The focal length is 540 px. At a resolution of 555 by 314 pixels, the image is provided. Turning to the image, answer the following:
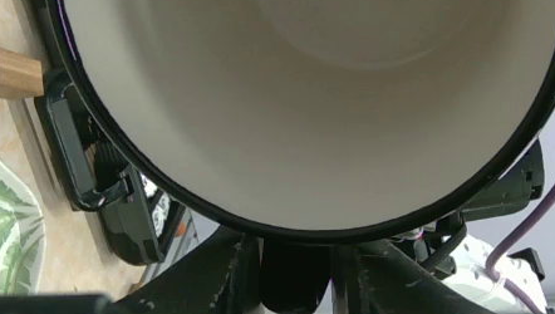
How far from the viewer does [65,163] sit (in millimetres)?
486

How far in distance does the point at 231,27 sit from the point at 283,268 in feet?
0.208

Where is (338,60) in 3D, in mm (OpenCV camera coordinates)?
(16, -26, 145)

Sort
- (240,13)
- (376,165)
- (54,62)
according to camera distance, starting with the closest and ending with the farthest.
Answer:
(376,165), (240,13), (54,62)

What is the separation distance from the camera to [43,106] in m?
0.465

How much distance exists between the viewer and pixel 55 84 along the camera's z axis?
0.473 metres

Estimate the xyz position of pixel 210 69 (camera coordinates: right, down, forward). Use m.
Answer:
(-0.017, -0.022, 0.138)

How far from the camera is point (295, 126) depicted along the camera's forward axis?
13.6 cm

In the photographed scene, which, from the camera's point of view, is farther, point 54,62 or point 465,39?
point 54,62

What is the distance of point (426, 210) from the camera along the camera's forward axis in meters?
0.100

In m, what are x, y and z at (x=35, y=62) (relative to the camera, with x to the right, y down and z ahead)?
(-0.198, -0.078, 0.448)

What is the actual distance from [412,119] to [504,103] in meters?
0.029

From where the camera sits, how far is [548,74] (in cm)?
8.4

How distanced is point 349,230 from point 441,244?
28.6cm

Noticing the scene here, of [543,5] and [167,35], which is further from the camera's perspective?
[167,35]

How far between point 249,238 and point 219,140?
0.028 metres

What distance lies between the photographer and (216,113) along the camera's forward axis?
13.4 cm

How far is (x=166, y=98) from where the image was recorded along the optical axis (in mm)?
129

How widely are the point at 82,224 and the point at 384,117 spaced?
485 mm

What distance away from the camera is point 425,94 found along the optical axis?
0.414 ft

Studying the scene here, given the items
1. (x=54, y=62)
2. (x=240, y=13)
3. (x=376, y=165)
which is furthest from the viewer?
(x=54, y=62)

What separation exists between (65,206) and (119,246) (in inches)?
3.45
